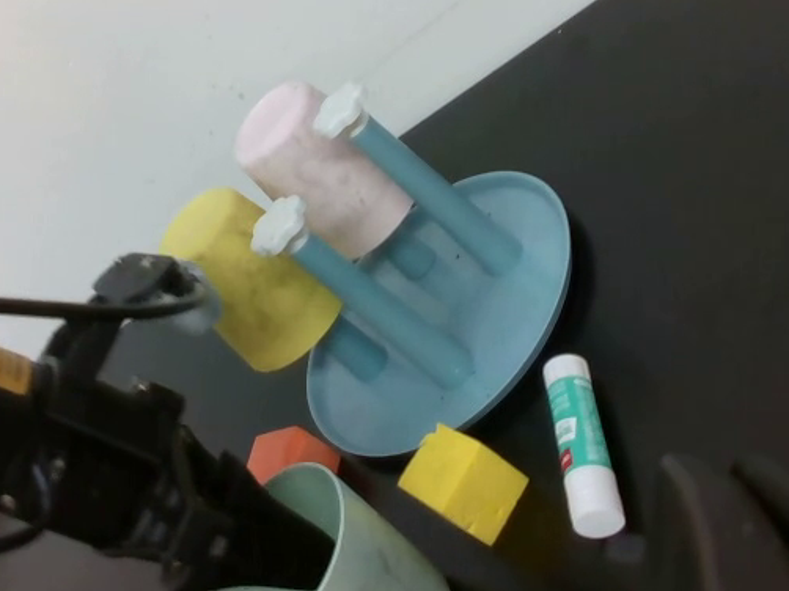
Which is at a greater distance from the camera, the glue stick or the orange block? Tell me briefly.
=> The orange block, by depth.
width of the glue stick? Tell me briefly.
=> Just about 1.6 centimetres.
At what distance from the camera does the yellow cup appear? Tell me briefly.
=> Depth: 40.9 centimetres.
